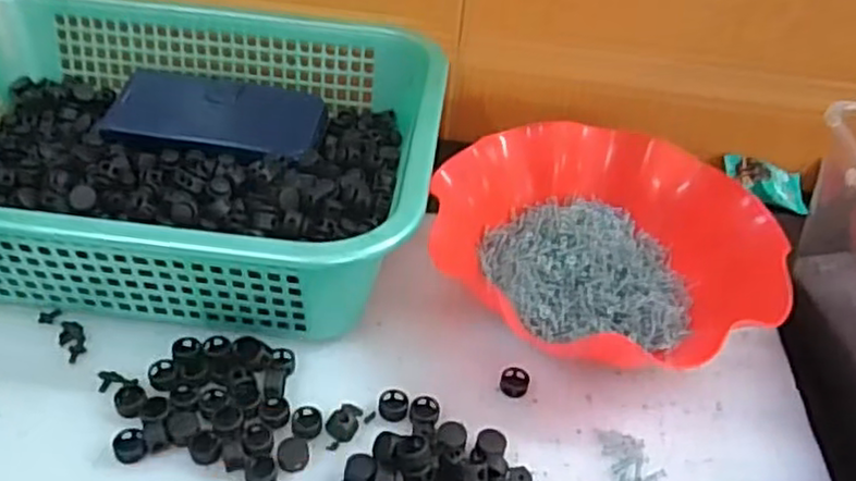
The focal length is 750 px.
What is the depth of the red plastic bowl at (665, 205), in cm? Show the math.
Opposite edges: (430, 231), (793, 292)
Actual span ~ 25.2 cm
Span in pixels = sqrt((793 - 430)**2 + (292 - 231)**2) = 368 px
Depth = focal length * actual span / span in pixels = 750 * 25.2 / 368 = 51.4 cm
